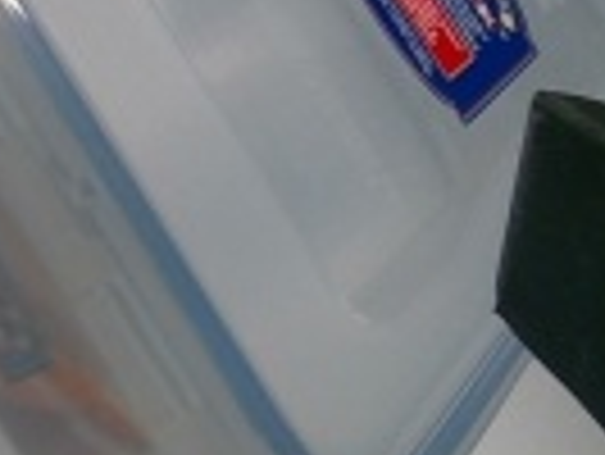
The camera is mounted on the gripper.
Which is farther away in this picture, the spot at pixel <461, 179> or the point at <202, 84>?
The spot at pixel <461, 179>
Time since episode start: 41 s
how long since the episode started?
It's been 41 s since the episode started.
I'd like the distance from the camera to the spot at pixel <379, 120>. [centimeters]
About 16.7 centimeters
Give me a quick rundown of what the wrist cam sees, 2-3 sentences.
Blurry close-up of a clear plastic container or lid with blue strips along its edges and a printed label near the top. A dark angular piece comes in from the right edge, and there's a blurry orange patch at lower left. The surface at the bottom right corner is pale.
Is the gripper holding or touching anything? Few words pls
Can't tell, no clear grasp visible
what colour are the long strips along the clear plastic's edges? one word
Blue
